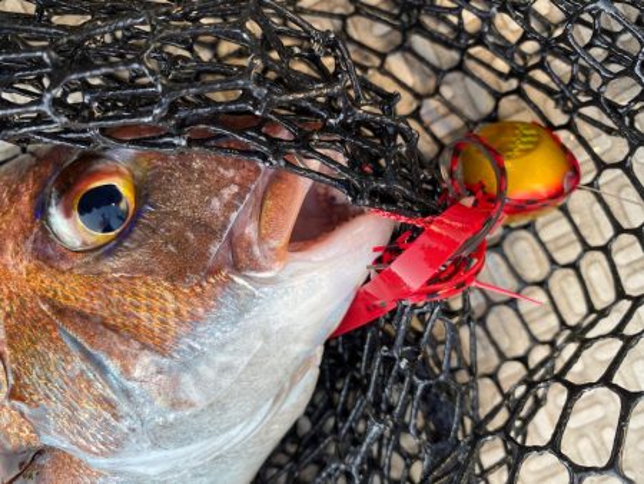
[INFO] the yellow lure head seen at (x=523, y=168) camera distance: 291 mm.
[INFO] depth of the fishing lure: 262 mm.
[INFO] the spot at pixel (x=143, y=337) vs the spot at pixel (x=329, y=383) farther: The spot at pixel (x=329, y=383).
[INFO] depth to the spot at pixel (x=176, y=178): 257 mm.
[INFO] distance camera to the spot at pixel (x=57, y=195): 258 mm.
